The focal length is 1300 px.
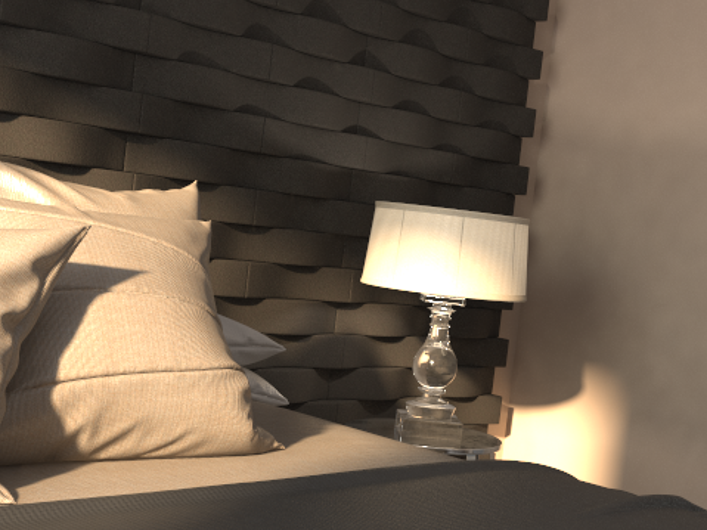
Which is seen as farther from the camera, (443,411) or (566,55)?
(566,55)

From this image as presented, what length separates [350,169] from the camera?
12.8 ft

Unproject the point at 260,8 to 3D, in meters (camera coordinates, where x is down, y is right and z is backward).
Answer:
(-0.70, -0.25, -3.59)

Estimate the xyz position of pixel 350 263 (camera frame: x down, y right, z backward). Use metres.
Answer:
(0.00, -0.01, -3.94)

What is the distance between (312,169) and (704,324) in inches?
54.1

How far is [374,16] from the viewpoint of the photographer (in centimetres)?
384

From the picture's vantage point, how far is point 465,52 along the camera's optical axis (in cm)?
414

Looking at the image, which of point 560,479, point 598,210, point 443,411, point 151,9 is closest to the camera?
point 560,479

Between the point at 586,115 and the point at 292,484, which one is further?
the point at 586,115

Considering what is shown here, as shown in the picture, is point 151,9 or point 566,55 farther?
point 566,55

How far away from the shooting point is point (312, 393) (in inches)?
152

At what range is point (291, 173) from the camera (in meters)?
3.69

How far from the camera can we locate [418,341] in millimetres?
4139

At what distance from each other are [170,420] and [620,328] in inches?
98.3

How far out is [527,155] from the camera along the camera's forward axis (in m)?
4.57

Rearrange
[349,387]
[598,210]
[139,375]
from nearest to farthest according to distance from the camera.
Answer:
[139,375] < [349,387] < [598,210]

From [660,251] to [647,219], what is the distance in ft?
0.40

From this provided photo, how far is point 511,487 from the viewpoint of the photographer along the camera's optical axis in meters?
2.13

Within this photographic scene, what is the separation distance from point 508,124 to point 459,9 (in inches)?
17.3

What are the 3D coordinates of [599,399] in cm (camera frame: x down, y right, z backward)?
(46, 84, -437)

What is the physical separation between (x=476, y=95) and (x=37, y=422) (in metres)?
2.54

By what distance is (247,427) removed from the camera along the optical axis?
222 cm

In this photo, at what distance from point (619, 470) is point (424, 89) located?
1.43 metres
